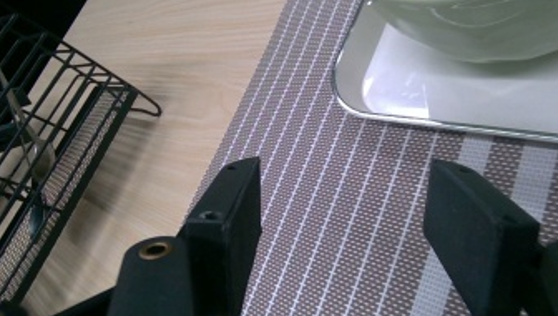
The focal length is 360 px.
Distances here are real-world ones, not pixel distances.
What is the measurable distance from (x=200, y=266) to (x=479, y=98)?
0.438 feet

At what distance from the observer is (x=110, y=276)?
25.8 cm

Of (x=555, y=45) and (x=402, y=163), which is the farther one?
(x=402, y=163)

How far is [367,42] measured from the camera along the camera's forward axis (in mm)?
190

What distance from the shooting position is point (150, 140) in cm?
30.3

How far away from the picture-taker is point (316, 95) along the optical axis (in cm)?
20.9

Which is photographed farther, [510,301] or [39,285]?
[39,285]

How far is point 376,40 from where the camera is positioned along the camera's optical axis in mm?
192

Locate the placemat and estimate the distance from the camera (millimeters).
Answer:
(323, 233), 170 millimeters

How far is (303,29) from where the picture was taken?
0.243 meters

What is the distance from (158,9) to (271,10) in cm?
19.7

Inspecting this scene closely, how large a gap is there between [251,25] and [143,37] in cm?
17.6

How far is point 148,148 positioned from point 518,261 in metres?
0.280

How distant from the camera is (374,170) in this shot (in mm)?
166

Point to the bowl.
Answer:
(497, 25)

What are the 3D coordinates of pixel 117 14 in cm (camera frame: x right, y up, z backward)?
(-21.3, 19.1, -49.5)

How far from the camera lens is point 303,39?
23.9cm

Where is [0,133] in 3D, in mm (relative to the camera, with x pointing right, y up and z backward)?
(-275, 24, -380)

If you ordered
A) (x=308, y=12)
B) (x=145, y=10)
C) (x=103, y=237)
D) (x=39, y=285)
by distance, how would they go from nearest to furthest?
1. (x=308, y=12)
2. (x=103, y=237)
3. (x=39, y=285)
4. (x=145, y=10)
